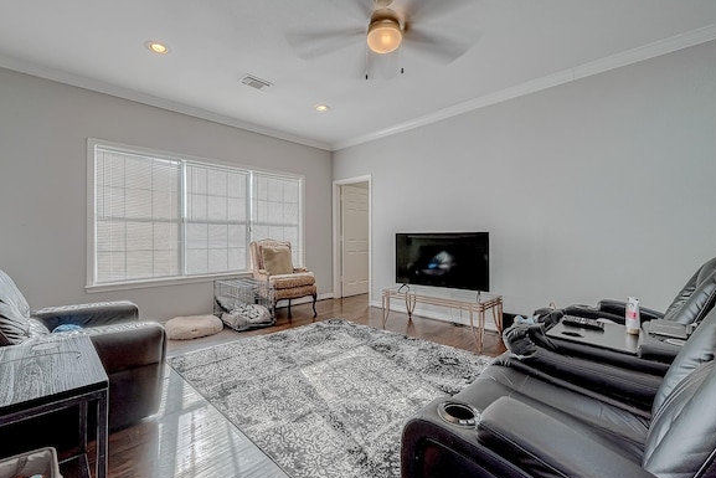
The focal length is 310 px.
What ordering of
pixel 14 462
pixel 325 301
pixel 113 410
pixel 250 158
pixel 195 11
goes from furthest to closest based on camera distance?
pixel 325 301 → pixel 250 158 → pixel 195 11 → pixel 113 410 → pixel 14 462

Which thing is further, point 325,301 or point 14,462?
point 325,301

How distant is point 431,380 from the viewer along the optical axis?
2.53 m

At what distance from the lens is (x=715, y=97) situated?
8.78 feet

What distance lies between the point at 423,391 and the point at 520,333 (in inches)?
40.3

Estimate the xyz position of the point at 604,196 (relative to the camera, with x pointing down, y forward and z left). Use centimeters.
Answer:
(-42, 316, -242)

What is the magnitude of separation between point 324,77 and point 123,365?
3061 millimetres

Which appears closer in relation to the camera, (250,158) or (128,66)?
(128,66)

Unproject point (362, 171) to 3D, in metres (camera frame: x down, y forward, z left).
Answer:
(-1.16, 5.36, -0.07)

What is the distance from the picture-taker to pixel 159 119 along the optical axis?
12.5ft

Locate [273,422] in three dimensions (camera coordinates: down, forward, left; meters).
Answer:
(1.14, 1.95, 0.53)

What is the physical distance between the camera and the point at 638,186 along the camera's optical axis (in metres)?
3.00

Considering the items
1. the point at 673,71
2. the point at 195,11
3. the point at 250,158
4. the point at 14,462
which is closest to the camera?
the point at 14,462

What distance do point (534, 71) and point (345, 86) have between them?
6.47 ft

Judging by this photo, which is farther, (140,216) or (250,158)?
(250,158)

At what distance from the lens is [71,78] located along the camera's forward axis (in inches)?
124

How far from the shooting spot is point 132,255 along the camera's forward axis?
12.1 feet

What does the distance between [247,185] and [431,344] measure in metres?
3.48

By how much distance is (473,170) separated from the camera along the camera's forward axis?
406 centimetres

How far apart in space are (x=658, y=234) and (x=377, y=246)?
3261 millimetres

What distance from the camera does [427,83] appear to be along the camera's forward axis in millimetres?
3444

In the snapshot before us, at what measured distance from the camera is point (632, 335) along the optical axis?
1.83m

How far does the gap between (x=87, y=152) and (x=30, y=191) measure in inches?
25.8
